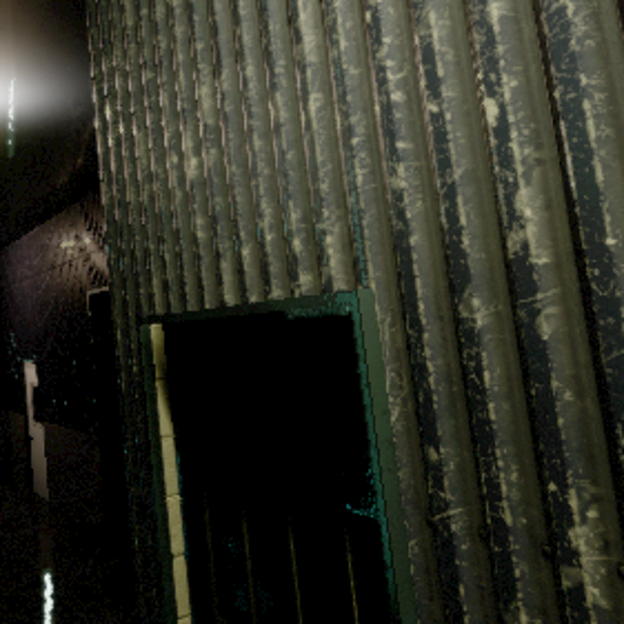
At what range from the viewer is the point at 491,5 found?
1481 millimetres

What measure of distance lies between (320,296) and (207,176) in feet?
2.80

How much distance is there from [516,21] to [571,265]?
0.51 meters

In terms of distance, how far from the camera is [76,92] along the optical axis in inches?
210

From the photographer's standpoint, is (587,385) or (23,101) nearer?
(587,385)

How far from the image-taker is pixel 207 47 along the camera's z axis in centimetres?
249

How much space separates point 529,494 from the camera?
5.20ft

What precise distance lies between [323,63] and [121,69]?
63.5 inches

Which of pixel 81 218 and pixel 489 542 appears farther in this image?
pixel 81 218

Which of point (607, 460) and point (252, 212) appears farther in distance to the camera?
point (252, 212)

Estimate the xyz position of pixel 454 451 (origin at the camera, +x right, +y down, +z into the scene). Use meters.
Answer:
(0.32, 0.31, 1.74)

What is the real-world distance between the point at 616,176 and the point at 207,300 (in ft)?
5.49

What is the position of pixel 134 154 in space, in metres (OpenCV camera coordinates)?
(-0.83, -0.74, 3.15)

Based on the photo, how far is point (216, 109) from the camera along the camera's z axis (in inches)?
97.9

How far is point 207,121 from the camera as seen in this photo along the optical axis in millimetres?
2549

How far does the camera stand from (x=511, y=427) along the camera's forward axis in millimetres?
1597

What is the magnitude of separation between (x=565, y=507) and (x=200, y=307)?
1583mm

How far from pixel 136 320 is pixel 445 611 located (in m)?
1.84

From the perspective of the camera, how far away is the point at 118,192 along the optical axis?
3346mm

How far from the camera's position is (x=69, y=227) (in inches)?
416

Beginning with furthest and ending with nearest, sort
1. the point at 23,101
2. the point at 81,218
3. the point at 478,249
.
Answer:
1. the point at 81,218
2. the point at 23,101
3. the point at 478,249

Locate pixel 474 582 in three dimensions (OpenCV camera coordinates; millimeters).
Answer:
(355, 596, 1746)

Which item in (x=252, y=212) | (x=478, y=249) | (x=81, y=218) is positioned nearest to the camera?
(x=478, y=249)
